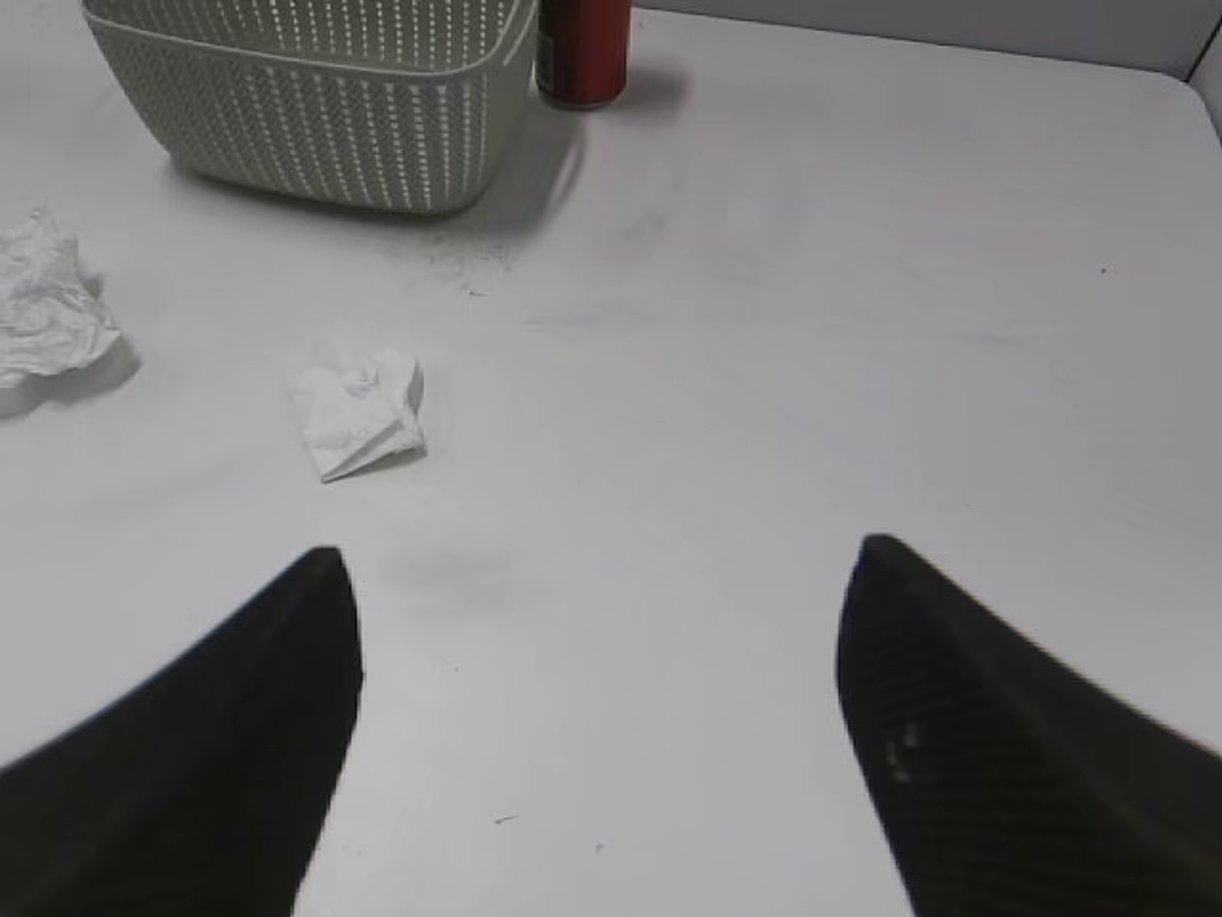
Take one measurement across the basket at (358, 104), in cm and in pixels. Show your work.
Actual span ≈ 18.3 cm
Opposite edges: (136, 106), (520, 106)
Span in the image = 520 − 136 = 384 px
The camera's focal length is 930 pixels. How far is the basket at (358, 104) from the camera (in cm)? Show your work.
Distance = focal length × actual span / span in the image = 930 × 18.3 / 384 = 44.3 cm
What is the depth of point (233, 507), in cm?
37.1
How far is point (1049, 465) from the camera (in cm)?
38.2
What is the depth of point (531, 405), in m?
0.402
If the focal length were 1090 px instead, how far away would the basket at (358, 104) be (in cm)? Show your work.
Distance = focal length × actual span / span in the image = 1090 × 18.3 / 384 = 51.9 cm
